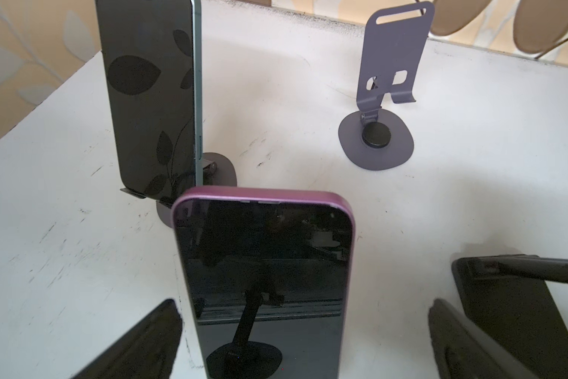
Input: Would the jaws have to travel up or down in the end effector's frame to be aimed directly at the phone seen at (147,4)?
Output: Up.
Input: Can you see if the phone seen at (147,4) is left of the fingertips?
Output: Yes.
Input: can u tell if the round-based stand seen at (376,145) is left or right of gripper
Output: Right.
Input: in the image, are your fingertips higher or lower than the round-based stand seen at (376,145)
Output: Lower.
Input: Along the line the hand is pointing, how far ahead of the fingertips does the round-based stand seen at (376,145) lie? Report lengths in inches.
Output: 7.9 inches.
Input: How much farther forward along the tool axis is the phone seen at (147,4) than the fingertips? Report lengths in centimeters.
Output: 11.6 centimeters.
